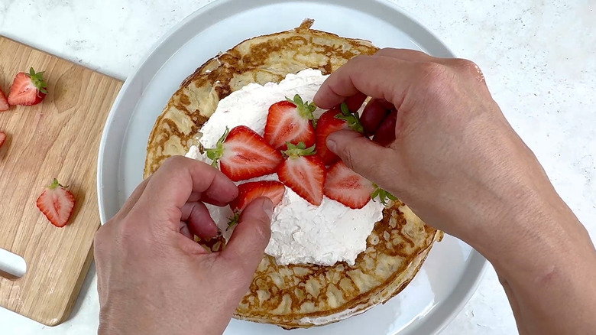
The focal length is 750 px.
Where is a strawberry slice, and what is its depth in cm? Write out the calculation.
Position in the image: (244, 154)
Edge pixels: (207, 149), (280, 162)
Size in the image = √((280 - 207)² + (162 - 149)²) = 74 px
True size ≈ 4.9 cm
Depth = focal length · true size / size in the image = 750 · 4.9 / 74 = 49.7 cm
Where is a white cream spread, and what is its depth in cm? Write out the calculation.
Position in the image: (293, 211)
Edge pixels: (238, 90), (336, 261)
Size in the image = √((336 - 238)² + (261 - 90)²) = 197 px
True size ≈ 13.4 cm
Depth = focal length · true size / size in the image = 750 · 13.4 / 197 = 51.0 cm
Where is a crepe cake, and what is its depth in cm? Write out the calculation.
Position in the image: (270, 277)
Edge pixels: (228, 50), (357, 313)
Size in the image = √((357 - 228)² + (313 - 50)²) = 293 px
True size ≈ 20.9 cm
Depth = focal length · true size / size in the image = 750 · 20.9 / 293 = 53.5 cm
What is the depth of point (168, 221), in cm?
41.2
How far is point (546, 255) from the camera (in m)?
0.412
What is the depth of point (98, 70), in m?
0.628
